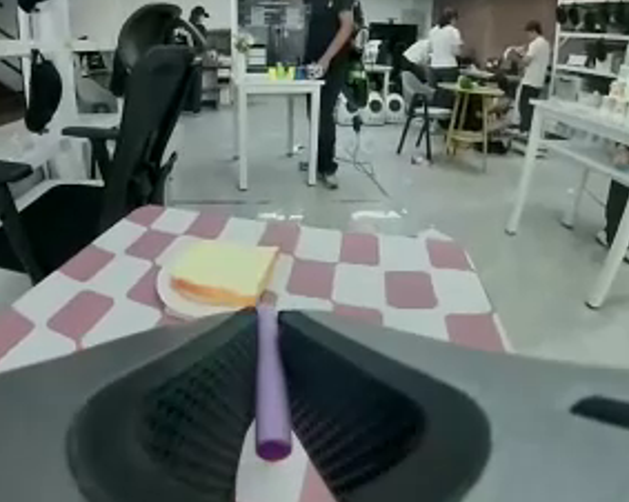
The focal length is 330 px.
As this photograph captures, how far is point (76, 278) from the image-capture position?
439mm

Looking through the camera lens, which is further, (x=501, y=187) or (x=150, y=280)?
(x=501, y=187)

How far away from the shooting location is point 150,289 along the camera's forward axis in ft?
1.483

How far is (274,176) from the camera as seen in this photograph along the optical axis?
244.7 centimetres

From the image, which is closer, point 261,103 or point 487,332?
point 487,332

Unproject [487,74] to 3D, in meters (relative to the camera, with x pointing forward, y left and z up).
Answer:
(4.444, -2.750, 2.504)

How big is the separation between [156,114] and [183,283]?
0.603 metres

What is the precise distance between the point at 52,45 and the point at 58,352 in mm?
1151

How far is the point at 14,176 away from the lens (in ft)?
1.829

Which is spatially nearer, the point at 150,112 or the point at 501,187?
the point at 150,112

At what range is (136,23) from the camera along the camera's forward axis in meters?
0.556

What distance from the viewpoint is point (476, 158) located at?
3.111 metres

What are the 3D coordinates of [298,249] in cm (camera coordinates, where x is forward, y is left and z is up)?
(58.0, 2.6, 0.1)

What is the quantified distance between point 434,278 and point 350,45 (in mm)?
2010

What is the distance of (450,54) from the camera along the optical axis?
125.16 inches

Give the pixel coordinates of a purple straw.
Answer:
(270, 385)

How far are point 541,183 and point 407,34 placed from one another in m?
3.017

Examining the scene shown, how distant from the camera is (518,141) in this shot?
362.1 centimetres
